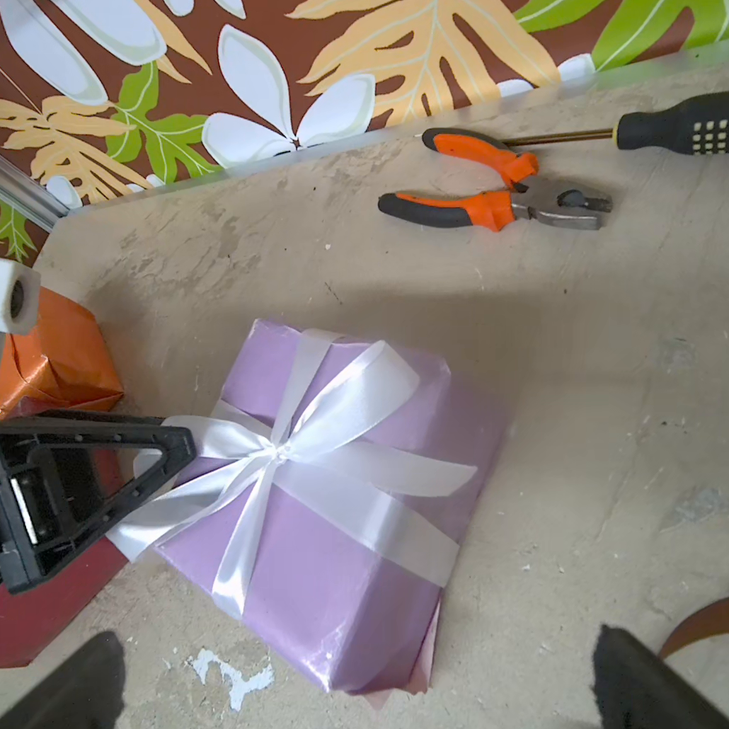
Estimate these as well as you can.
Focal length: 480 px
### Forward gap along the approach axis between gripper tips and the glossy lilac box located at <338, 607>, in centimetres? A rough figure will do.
7cm

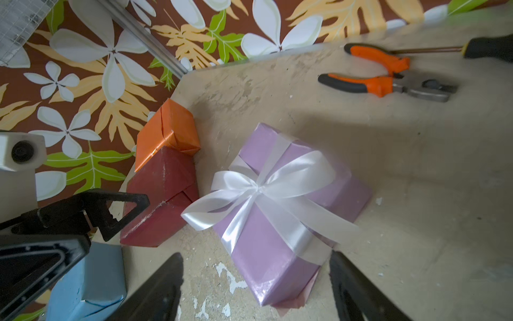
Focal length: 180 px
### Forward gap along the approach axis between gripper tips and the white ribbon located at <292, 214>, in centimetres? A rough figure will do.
6cm

